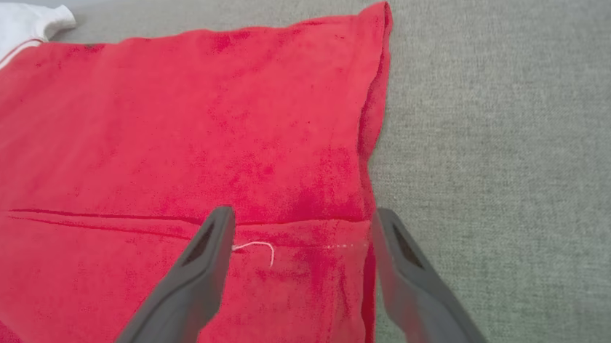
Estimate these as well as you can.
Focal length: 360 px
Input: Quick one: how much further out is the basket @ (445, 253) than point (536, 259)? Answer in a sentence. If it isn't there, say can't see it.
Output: can't see it
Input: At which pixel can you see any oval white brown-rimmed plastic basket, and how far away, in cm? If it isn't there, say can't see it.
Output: can't see it
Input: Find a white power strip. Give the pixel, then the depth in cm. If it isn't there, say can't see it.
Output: can't see it
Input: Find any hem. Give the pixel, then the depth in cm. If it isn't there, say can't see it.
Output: (367, 134), 17.1 centimetres
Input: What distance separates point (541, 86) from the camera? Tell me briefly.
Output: 16.8 centimetres, roughly.
